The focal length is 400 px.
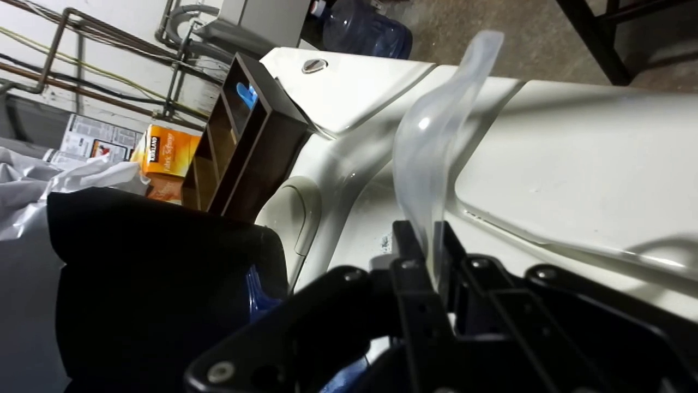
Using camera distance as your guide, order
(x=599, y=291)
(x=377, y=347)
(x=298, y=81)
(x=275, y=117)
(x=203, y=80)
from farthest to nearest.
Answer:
(x=203, y=80) > (x=298, y=81) > (x=275, y=117) > (x=377, y=347) > (x=599, y=291)

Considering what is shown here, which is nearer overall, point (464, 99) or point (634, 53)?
point (464, 99)

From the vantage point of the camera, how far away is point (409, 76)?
1.473 feet

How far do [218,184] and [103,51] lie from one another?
1.917 meters

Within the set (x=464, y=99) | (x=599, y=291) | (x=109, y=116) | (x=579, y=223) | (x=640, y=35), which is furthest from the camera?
(x=109, y=116)

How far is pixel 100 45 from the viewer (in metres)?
1.995

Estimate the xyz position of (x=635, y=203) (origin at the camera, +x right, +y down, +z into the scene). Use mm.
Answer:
(146, 2, 206)

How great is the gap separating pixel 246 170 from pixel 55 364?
29.2 centimetres

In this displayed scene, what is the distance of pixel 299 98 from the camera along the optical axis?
0.611 meters

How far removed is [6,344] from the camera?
0.242 meters

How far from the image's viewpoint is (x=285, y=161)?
1.715 ft

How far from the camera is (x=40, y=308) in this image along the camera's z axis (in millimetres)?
258

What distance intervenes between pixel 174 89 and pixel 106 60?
33.4 cm

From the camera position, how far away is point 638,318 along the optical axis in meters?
0.099

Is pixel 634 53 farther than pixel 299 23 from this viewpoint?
No

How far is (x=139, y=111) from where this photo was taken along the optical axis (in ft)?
6.951

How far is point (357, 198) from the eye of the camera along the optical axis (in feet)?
1.219

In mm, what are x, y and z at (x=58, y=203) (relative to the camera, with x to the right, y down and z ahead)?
(-210, 3, 287)

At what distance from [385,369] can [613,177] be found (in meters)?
0.201

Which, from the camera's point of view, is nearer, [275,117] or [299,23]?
[275,117]

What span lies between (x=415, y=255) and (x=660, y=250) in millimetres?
130

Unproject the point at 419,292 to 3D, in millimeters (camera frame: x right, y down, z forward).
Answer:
(18, 25, 106)

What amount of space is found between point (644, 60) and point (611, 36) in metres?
0.128
